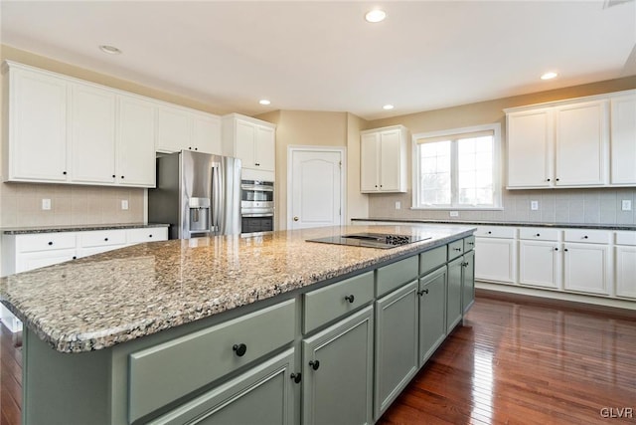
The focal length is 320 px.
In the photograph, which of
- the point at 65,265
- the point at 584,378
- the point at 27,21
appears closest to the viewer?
the point at 65,265

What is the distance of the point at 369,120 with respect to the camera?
18.4 ft

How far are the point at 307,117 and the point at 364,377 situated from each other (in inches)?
168

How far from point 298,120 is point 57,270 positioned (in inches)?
169

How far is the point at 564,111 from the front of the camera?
12.4 ft

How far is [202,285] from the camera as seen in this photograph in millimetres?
884

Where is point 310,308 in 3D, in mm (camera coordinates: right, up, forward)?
(-26, -327, 1084)

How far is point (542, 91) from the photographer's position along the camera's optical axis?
411 cm

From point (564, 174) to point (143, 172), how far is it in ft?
16.4

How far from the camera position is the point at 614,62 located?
3293 mm

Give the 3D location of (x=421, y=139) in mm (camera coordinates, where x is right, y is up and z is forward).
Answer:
(1678, 1172, 5109)

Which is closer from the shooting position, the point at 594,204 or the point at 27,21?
the point at 27,21

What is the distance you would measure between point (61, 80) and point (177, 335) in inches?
140

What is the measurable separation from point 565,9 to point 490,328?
2.69 m

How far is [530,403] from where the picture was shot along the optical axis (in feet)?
5.94

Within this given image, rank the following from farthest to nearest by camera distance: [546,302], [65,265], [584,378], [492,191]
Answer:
[492,191] → [546,302] → [584,378] → [65,265]

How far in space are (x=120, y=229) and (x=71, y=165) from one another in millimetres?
775

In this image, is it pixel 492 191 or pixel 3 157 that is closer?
pixel 3 157

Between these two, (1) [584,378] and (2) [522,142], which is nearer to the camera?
(1) [584,378]

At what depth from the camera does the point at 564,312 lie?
3.38 meters

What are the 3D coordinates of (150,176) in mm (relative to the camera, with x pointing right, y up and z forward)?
(-1993, 426, 3764)

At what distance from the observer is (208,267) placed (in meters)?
1.13

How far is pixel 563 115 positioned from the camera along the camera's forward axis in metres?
3.78
